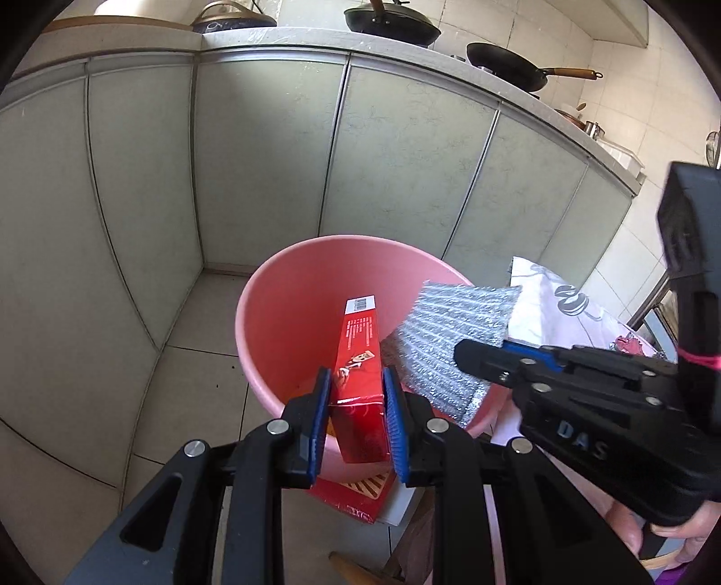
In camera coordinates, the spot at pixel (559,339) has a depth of 25.4 cm.
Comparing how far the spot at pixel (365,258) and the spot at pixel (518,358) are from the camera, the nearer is the spot at pixel (518,358).
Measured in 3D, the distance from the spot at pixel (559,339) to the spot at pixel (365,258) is 24.1 cm.
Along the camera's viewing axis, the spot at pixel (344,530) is 44.4 cm out.
